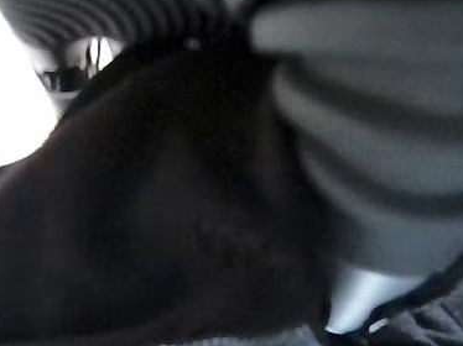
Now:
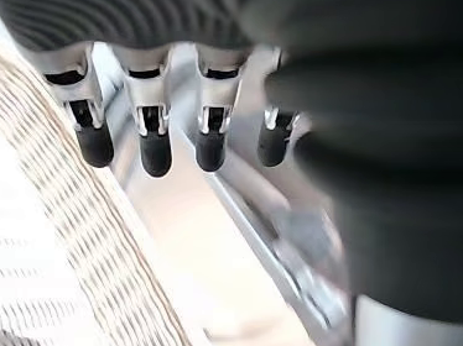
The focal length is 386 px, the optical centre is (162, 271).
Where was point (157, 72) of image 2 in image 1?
moved
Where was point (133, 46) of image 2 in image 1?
on the gripper
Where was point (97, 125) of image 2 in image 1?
moved
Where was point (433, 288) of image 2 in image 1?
on the gripper
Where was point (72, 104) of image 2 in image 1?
moved
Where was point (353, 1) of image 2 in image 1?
on the gripper
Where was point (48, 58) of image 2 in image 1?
on the gripper
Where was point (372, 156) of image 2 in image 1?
on the gripper
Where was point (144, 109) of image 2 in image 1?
moved
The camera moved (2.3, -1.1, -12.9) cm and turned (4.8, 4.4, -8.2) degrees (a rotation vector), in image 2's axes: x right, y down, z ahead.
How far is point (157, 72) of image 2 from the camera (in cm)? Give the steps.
In image 1: it moved, so can't triangulate
Estimated depth ≈ 12.1 cm
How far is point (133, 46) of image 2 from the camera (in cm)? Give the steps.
In image 1: it moves with the camera, so can't triangulate
Estimated depth ≈ 7.4 cm
